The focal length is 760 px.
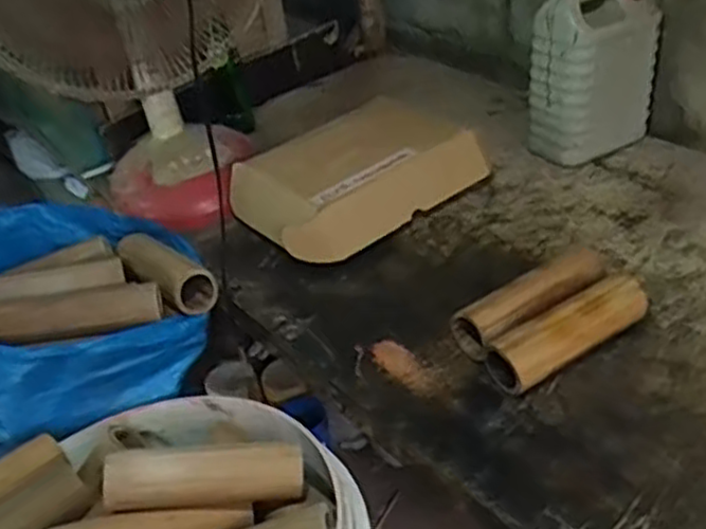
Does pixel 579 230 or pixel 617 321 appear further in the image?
pixel 579 230

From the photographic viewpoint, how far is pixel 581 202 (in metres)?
1.01

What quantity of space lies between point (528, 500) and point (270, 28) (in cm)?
97.7

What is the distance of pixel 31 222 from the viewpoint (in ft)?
3.36

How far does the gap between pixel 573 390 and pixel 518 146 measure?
0.49m

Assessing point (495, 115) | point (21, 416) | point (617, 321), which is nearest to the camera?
point (617, 321)

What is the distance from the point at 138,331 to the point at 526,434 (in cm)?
43.4

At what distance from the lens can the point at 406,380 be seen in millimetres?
781

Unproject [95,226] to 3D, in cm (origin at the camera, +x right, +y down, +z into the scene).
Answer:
(-34.2, -5.0, 103.5)

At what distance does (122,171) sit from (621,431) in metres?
0.85

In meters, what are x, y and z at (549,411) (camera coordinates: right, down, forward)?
(0.189, 0.141, 0.719)

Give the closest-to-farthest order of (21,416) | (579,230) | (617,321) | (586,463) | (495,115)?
(586,463) → (617,321) → (21,416) → (579,230) → (495,115)

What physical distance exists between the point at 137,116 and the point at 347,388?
684 mm

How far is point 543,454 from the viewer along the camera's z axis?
0.68m

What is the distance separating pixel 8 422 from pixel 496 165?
0.71m

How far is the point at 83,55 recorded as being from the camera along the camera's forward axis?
1089mm

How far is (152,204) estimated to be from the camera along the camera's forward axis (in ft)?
3.76

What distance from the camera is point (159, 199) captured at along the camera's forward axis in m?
1.14

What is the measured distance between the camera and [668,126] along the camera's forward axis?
1.11m

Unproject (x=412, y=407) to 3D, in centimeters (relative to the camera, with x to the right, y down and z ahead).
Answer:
(5.9, 14.1, 74.1)

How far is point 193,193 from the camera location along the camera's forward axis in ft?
3.71

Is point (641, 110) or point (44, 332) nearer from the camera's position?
point (44, 332)

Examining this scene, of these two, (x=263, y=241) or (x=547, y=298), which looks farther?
(x=263, y=241)
